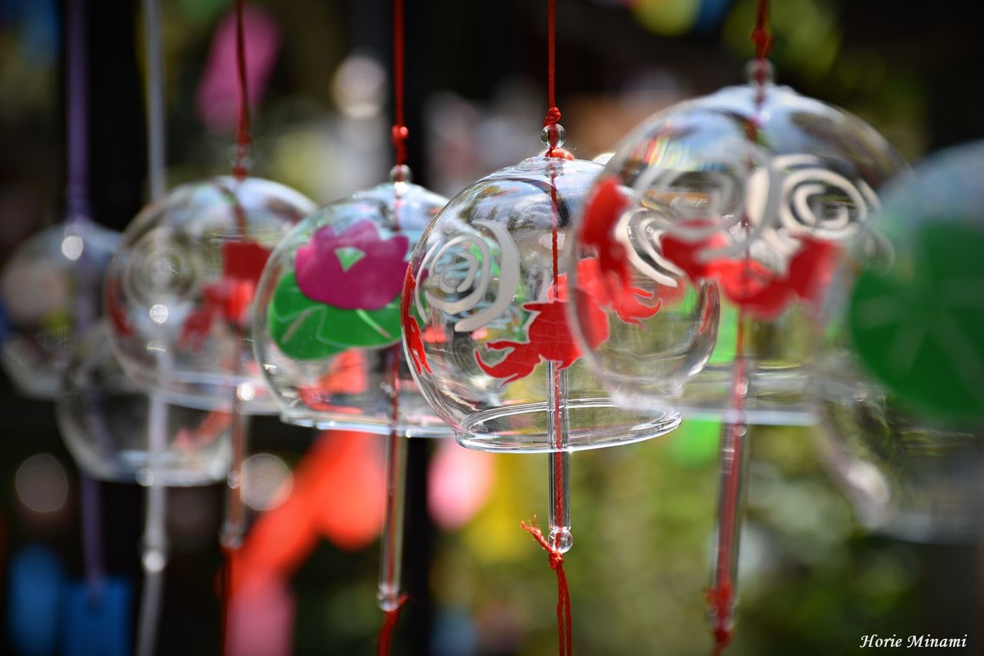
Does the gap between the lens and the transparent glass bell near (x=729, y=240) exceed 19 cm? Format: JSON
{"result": true}

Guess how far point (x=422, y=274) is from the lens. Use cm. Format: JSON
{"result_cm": 37.1}

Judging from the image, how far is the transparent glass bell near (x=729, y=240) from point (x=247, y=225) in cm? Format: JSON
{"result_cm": 18.1}

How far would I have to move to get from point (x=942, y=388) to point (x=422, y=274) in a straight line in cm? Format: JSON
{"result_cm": 13.1}

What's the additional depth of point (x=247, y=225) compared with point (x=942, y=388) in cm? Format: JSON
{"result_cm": 17.7}

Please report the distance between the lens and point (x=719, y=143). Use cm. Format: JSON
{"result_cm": 34.4}

